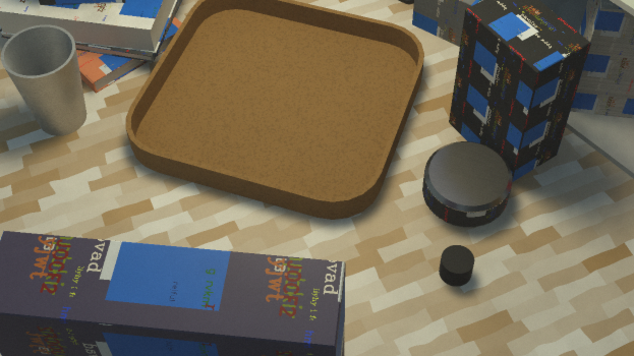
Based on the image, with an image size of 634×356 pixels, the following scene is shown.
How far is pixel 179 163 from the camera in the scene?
2.995 feet

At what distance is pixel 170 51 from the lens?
39.45 inches

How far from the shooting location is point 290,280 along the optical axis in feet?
1.721

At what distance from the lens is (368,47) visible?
1.036 meters

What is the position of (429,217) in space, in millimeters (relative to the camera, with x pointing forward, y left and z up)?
(903, -111, -38)

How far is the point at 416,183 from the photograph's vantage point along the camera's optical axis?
927mm

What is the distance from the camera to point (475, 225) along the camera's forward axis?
88.8 centimetres

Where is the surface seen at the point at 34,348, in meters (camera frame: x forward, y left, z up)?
(0.548, 0.168, -0.101)

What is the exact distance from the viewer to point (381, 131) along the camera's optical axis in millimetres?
964

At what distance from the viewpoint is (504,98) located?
0.856 meters

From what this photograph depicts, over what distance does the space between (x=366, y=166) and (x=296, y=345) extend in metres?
0.450

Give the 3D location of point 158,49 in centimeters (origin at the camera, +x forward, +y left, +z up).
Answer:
(101.9, 17.7, 14.3)

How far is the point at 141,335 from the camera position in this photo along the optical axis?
516mm

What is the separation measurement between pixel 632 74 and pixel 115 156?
532 mm
